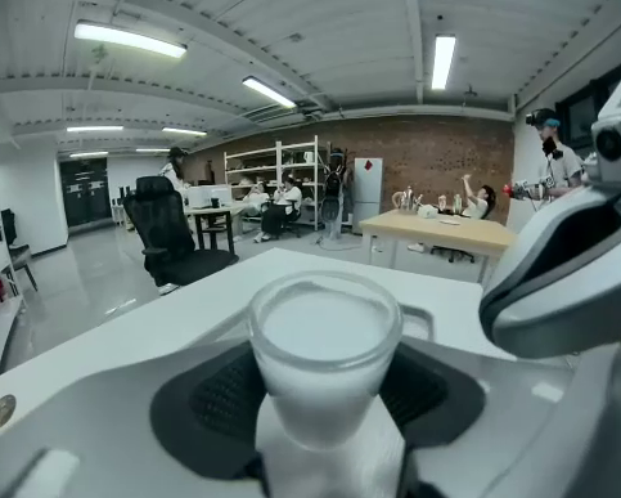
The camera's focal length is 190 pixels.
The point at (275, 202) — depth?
approximately 328.5 centimeters

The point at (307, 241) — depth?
approximately 319.1 centimeters

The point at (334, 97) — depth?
approximately 306.9 centimeters

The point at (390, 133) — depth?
approximately 314.0 centimeters

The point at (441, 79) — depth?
approximately 154.2 centimeters

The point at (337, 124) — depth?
approximately 354.5 centimeters

